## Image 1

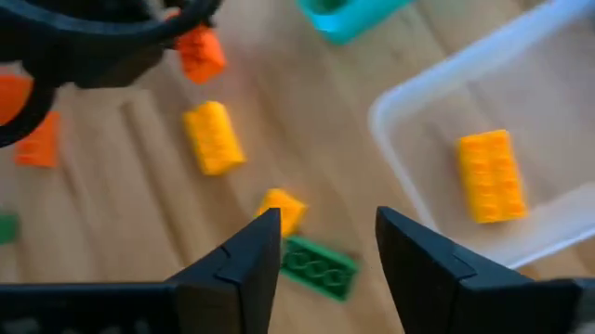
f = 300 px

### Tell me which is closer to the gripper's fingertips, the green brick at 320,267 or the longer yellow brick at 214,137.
The green brick

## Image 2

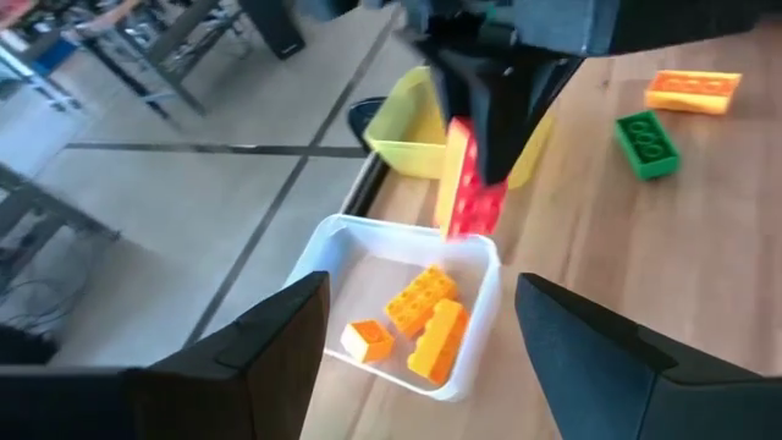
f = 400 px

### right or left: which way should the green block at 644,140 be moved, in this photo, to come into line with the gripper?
Left

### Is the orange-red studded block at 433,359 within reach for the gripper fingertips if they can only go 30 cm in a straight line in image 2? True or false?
True

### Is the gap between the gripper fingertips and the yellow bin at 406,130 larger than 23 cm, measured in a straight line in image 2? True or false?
True

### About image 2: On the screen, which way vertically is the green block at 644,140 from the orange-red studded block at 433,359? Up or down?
Up

